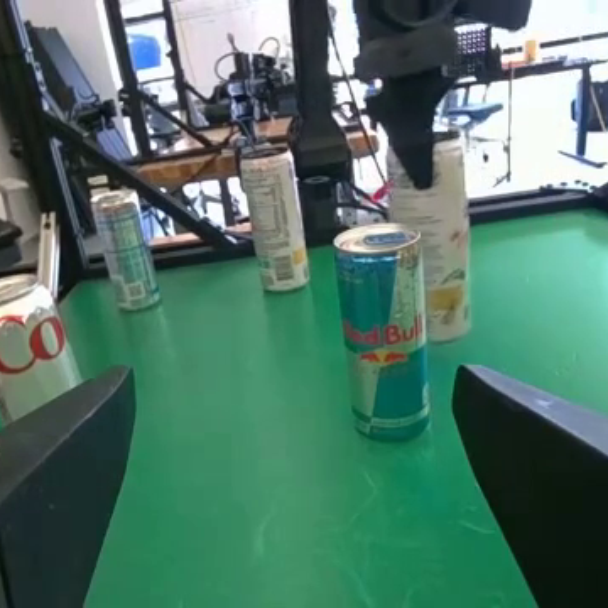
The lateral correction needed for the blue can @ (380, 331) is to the right.
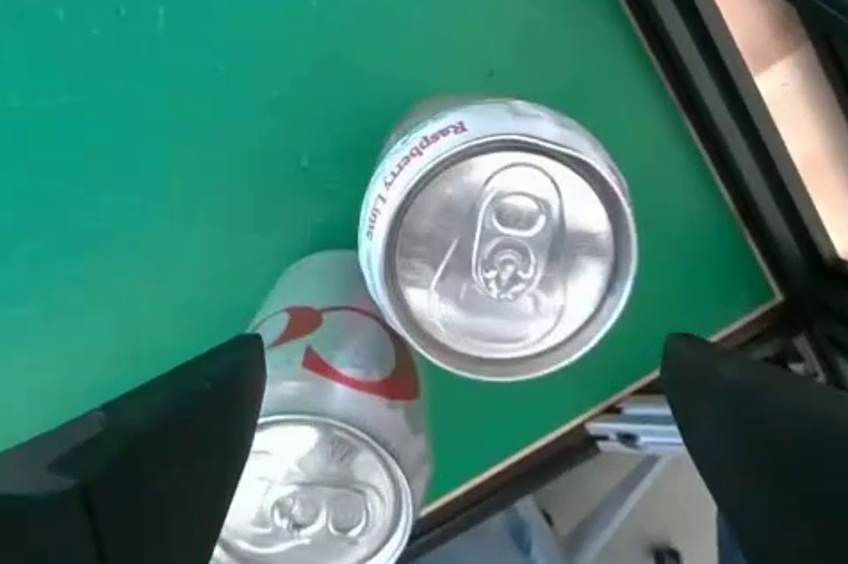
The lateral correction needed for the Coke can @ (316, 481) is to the left.
